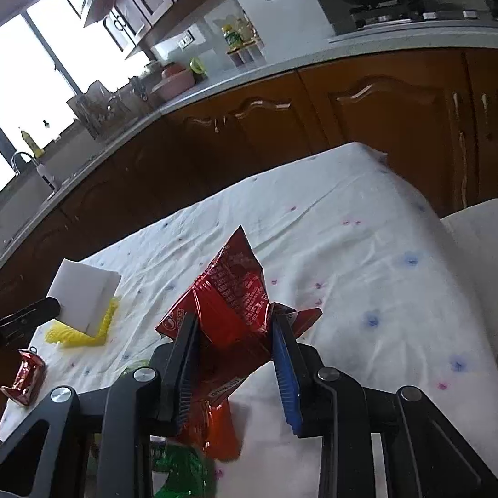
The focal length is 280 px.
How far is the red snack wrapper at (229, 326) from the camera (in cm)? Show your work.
Physical size ≈ 4.7 cm
Endpoints: (191, 286), (264, 363)
Apparent size = √((264 − 191)² + (363 − 286)²) = 106 px
Depth = focal length × physical size ÷ apparent size = 280 × 4.7 ÷ 106 = 12.4 cm
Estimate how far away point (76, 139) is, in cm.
151.8
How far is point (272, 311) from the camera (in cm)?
12.4
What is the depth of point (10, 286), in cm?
108.4
